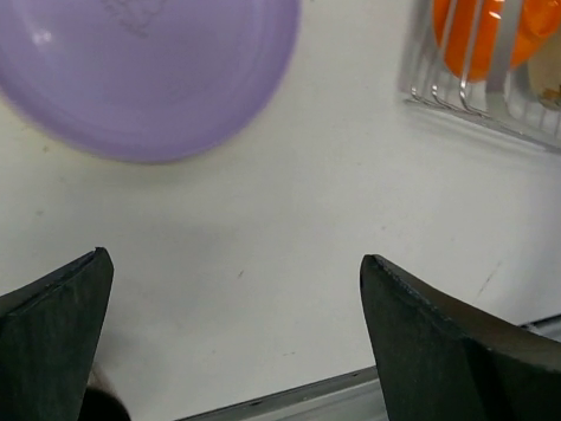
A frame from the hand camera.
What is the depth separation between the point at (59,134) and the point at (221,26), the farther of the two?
~5.7 cm
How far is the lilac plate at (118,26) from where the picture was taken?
~26.5 cm
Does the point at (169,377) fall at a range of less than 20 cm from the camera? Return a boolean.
false
